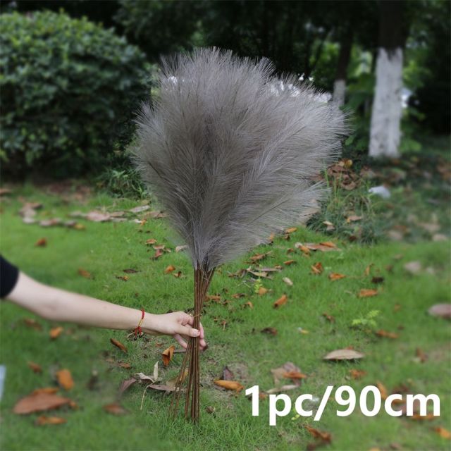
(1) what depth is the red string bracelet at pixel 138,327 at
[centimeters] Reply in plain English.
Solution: Measured from the camera, the red string bracelet at pixel 138,327 is 172.1 centimeters away.
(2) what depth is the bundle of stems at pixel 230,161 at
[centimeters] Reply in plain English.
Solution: Measured from the camera, the bundle of stems at pixel 230,161 is 166.3 centimeters away.
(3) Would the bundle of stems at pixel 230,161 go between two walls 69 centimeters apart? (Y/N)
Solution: Y
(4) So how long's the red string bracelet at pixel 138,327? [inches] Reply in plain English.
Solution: Along its longest axis, the red string bracelet at pixel 138,327 measures 2.7 inches.
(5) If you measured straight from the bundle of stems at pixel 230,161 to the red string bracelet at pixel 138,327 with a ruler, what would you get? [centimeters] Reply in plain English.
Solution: In the real scene, the bundle of stems at pixel 230,161 and the red string bracelet at pixel 138,327 are separated by 42.6 centimeters, point to point.
